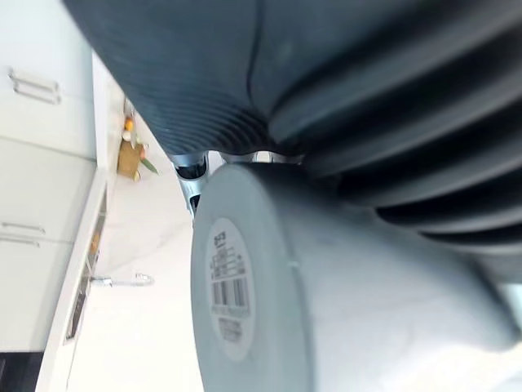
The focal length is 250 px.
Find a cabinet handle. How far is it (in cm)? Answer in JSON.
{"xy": [35, 228], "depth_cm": 86.2}
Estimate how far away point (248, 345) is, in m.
0.069
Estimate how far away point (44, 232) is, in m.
0.877
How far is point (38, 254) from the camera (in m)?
0.838
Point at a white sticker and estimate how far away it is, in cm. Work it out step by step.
Pixel: (231, 293)
Endpoints: (224, 218), (237, 360)
Size in pixels = sqrt((237 - 224)^2 + (360 - 218)^2) = 143 px
Physical size ≈ 4.3 cm
Depth = focal length * physical size / size in pixels = 250 * 4.3 / 143 = 7.5 cm
